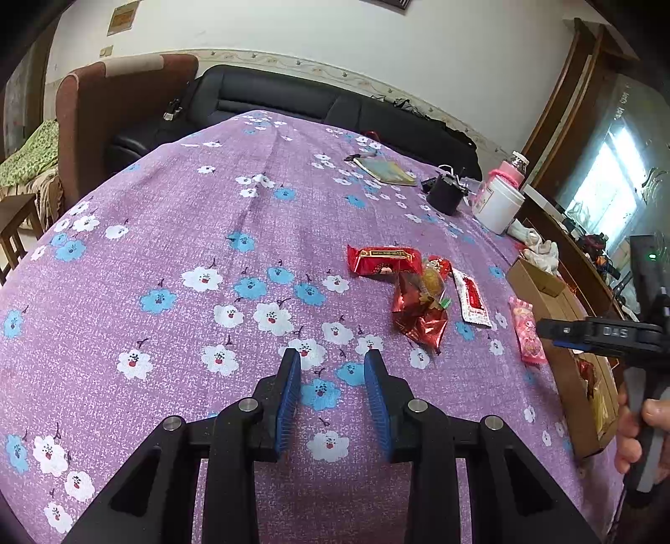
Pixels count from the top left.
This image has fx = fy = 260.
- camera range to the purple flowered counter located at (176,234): 17.1 centimeters.
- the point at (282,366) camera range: 10.7 centimeters.
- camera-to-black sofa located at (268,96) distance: 108.0 centimeters.
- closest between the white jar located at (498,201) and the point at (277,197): The point at (277,197).
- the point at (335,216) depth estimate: 26.3 centimeters.
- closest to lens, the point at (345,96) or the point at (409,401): The point at (409,401).
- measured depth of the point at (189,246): 16.9 centimeters.
